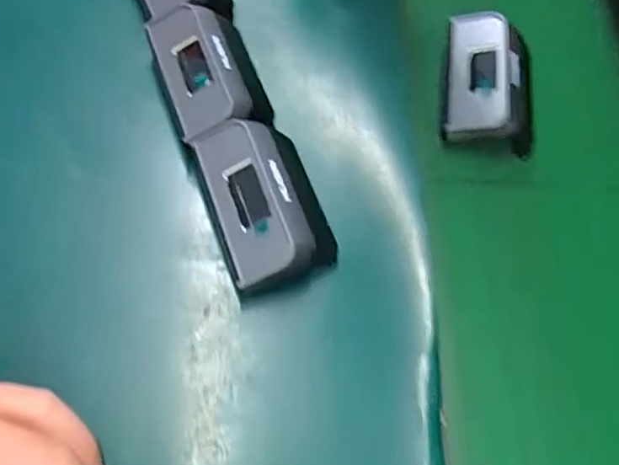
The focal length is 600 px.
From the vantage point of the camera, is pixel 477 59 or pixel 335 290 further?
pixel 477 59

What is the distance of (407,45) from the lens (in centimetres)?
35.2

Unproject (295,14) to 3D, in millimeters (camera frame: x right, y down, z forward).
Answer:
(-9, -125, 339)

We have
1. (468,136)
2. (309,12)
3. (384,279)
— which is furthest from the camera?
(309,12)

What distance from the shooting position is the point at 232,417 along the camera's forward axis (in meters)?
0.24

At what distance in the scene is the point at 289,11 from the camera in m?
0.34

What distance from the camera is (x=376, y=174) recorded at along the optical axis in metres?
0.29

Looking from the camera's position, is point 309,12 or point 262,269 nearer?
point 262,269

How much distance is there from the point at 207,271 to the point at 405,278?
88 mm

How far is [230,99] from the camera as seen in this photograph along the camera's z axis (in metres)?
0.27

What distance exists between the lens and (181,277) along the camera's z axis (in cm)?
26.5

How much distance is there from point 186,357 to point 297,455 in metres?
0.06

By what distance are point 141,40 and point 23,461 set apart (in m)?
0.21

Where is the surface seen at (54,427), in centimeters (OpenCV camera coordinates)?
(-9.2, 7.0, 21.1)

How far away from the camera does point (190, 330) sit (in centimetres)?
25.5

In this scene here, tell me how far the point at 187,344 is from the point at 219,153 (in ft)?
0.28

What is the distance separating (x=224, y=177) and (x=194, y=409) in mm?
99

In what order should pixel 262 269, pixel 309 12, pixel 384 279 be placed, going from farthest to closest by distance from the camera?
pixel 309 12
pixel 384 279
pixel 262 269

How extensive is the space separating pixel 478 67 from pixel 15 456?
280 mm

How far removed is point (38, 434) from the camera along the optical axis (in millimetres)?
206

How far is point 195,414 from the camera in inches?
9.53

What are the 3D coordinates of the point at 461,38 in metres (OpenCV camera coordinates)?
(0.082, -0.106, 0.329)
